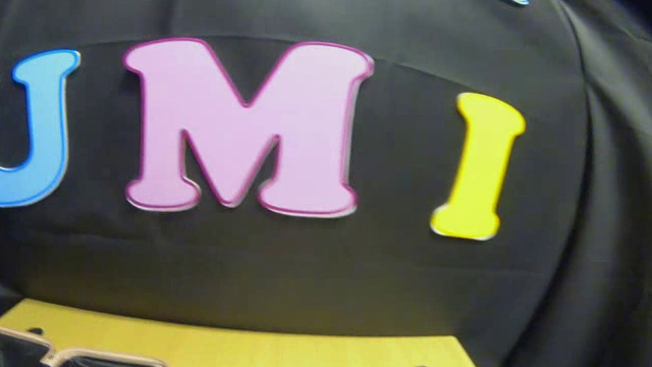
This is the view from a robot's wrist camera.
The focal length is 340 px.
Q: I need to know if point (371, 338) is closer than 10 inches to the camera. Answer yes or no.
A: no
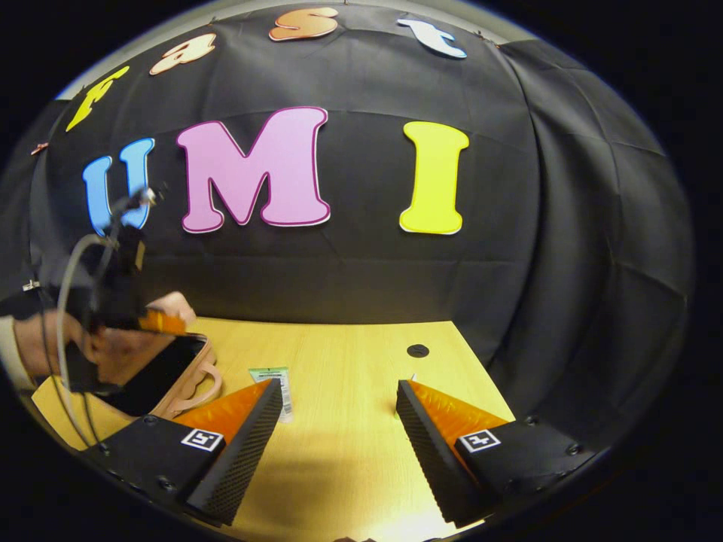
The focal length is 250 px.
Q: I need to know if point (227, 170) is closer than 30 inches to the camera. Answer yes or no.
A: yes
